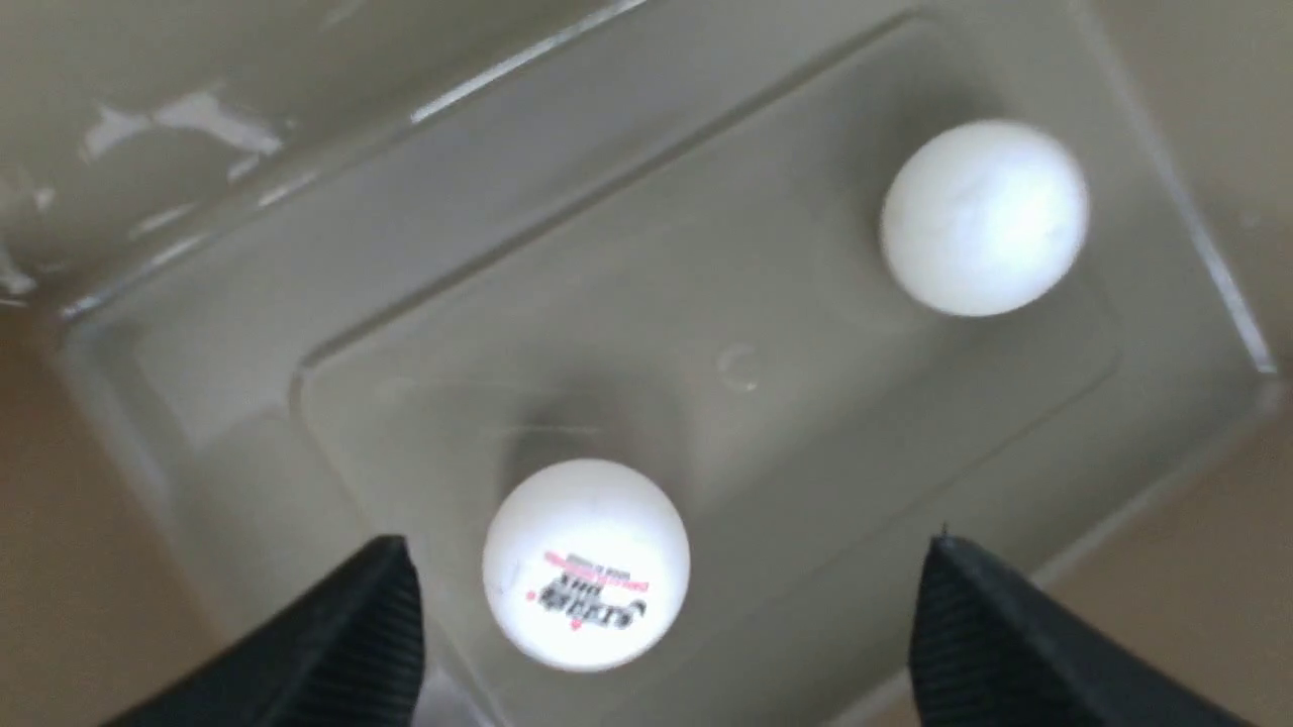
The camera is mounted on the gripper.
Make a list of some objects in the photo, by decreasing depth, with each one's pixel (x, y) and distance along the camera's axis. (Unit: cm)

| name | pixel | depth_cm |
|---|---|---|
| clear plastic container | [648, 243] | 19.8 |
| white ping pong ball | [985, 218] | 18.1 |

